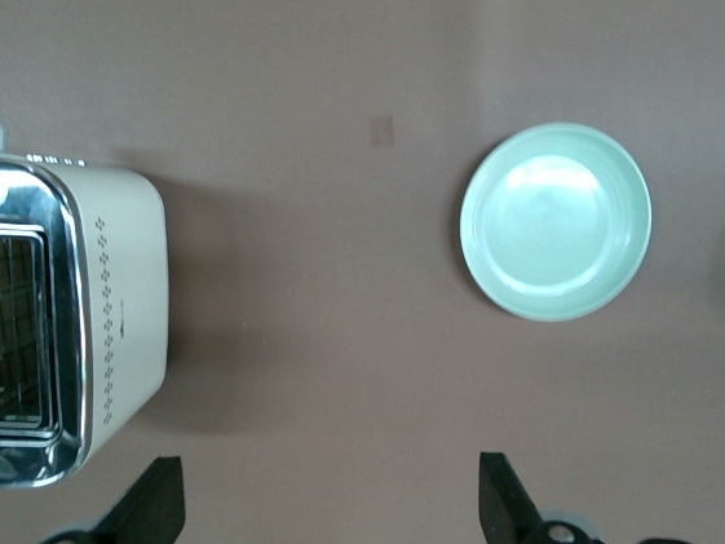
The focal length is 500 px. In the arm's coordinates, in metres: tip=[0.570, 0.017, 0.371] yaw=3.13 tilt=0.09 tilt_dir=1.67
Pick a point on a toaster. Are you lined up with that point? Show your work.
Toaster: at (58, 281)
Where the gripper would land: (352, 273)
Offset right in the image ≈ -0.202 m
Offset up in the image ≈ 0.031 m
Image right, in the arm's axes = (cos(yaw), sin(yaw)) = (cos(3.13), sin(3.13)) = (-1.000, 0.012)
Image up, in the arm's axes = (-sin(yaw), cos(yaw)) = (-0.012, -1.000)
Move = offset right × image right + offset up × image up = -0.202 × (-1.000, 0.012) + 0.031 × (-0.012, -1.000) = (0.202, -0.033) m
Goal = tip + move = (0.570, 0.017) + (0.202, -0.033) = (0.772, -0.016) m
Length of the move = √(0.202² + (-0.033)²) = 0.205 m
Lined up (within 0.02 m)? 0.205 ≥ 0.02, so no
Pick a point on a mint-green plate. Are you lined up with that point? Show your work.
Mint-green plate: at (556, 220)
Where the gripper would land: (352, 273)
Offset right in the image ≈ 0.216 m
Offset up in the image ≈ 0.052 m
Image right, in the arm's axes = (cos(yaw), sin(yaw)) = (cos(3.13), sin(3.13)) = (-1.000, 0.012)
Image up, in the arm's axes = (-sin(yaw), cos(yaw)) = (-0.012, -1.000)
Move = offset right × image right + offset up × image up = 0.216 × (-1.000, 0.012) + 0.052 × (-0.012, -1.000) = (-0.217, -0.049) m
Goal = tip + move = (0.570, 0.017) + (-0.217, -0.049) = (0.353, -0.032) m
Length of the move = √((-0.217)² + (-0.049)²) = 0.222 m
Lined up (within 0.02 m)? 0.222 ≥ 0.02, so no
